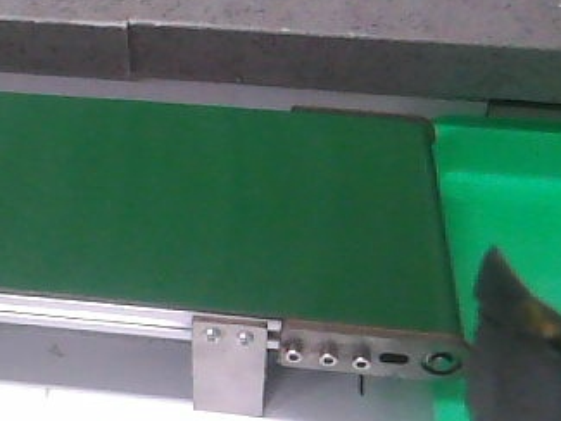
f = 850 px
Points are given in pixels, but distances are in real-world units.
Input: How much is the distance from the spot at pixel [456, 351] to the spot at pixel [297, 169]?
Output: Measured in 3D, the distance from the spot at pixel [456, 351] to the spot at pixel [297, 169] is 123 mm.
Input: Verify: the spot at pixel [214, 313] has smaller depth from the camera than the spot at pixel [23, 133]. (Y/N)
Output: Y.
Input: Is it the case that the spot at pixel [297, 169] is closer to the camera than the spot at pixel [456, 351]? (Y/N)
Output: N.
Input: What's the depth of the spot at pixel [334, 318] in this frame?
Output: The distance from the camera to the spot at pixel [334, 318] is 384 mm.
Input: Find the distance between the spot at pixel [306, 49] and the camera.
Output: Relative to the camera, the spot at pixel [306, 49] sits at a depth of 514 mm.
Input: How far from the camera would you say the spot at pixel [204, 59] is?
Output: The estimated depth of the spot at pixel [204, 59] from the camera is 522 mm.
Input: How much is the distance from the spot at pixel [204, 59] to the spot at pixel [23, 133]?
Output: The actual distance between the spot at pixel [204, 59] and the spot at pixel [23, 133] is close to 126 mm.
